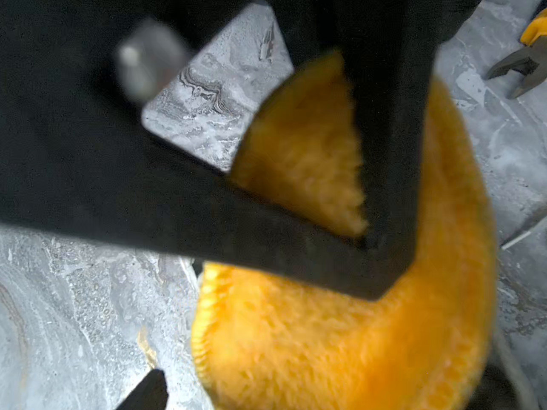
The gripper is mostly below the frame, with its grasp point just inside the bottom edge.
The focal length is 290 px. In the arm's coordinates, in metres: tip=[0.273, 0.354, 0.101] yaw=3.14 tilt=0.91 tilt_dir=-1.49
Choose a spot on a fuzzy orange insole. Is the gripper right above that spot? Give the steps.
Fuzzy orange insole: at (382, 386)
Going straight down, the gripper lands at: (283, 376)
Error right in the picture ≈ 0.030 m
Error up in the picture ≈ 0.001 m
Picture right, in the arm's axes = (cos(yaw), sin(yaw)) = (cos(3.14), sin(3.14)) = (-1.000, 0.002)
Picture up, in the arm's axes = (-sin(yaw), cos(yaw)) = (-0.002, -1.000)
Move = error right × picture right + error up × picture up = 0.030 × (-1.000, 0.002) + 0.001 × (-0.002, -1.000) = (-0.030, -0.001) m
Target = tip + move = (0.273, 0.354) + (-0.030, -0.001) = (0.243, 0.353) m
Distance to move = √((-0.030)² + (-0.001)²) = 0.030 m
Lined up (within 0.02 m)? 0.030 ≥ 0.02, so no
